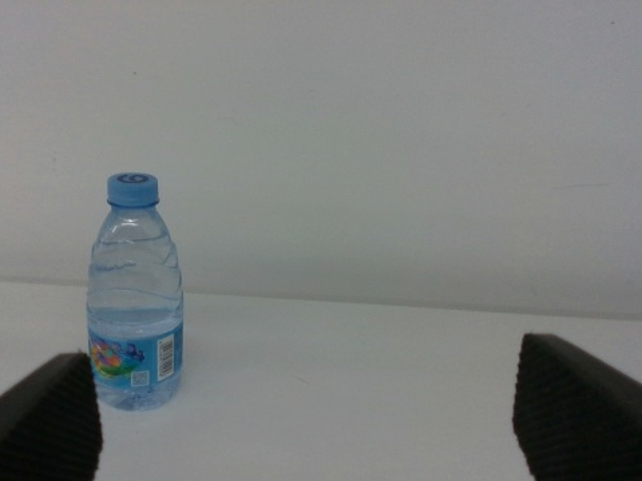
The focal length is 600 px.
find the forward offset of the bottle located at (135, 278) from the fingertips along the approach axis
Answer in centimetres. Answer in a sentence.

The axial distance from the jaws to the bottle located at (135, 278) is 27.7 centimetres.

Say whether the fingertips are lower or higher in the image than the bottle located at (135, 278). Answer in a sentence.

In the image, the fingertips appear lower than the bottle located at (135, 278).

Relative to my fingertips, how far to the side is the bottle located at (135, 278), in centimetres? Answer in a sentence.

The lateral shift required before the jaws line up with the bottle located at (135, 278) is 10.8 centimetres to the left.

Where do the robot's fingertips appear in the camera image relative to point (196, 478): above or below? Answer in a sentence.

In the camera image, the robot's fingertips are above point (196, 478).

